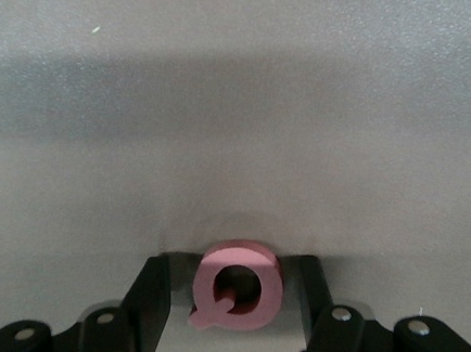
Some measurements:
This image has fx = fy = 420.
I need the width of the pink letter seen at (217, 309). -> It's about 32 mm across.
